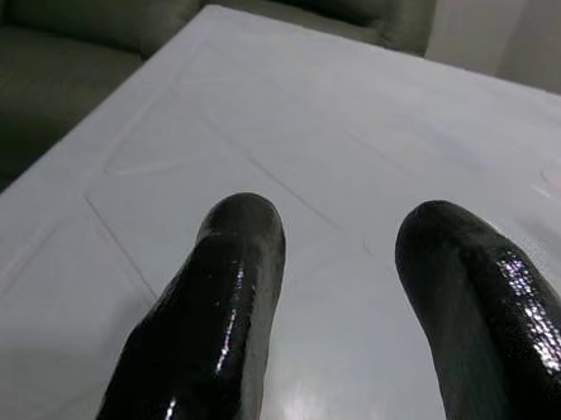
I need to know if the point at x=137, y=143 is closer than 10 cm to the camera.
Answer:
Nope.
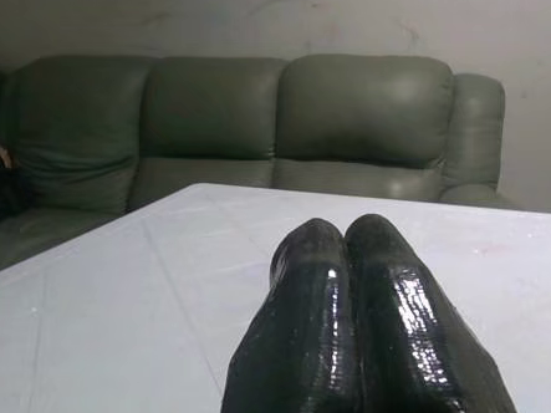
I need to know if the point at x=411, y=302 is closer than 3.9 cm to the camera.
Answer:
Nope.
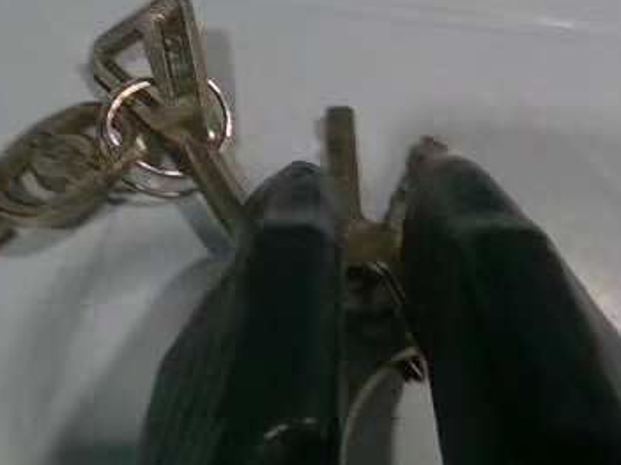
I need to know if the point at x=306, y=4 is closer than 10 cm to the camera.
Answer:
Nope.
